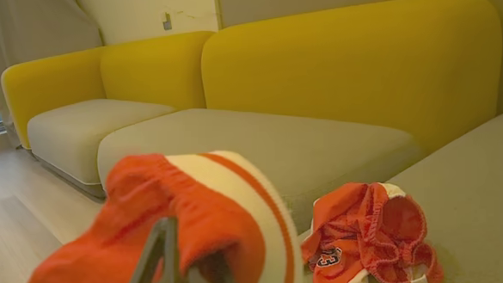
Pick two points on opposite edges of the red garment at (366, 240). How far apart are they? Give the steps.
Physical size ≈ 13.6 cm
Edge pixels: (353, 183), (376, 279)
Size in pixels = √((376 − 353)² + (279 − 183)²) = 99 px
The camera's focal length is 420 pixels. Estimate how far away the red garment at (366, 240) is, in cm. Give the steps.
Distance from the camera = focal length × physical size / size in pixels = 420 × 13.6 / 99 = 57.7 cm
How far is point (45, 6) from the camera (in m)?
3.354
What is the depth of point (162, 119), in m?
1.757
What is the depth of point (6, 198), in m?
2.355
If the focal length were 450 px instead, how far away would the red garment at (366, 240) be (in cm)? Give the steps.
Distance from the camera = focal length × physical size / size in pixels = 450 × 13.6 / 99 = 61.8 cm
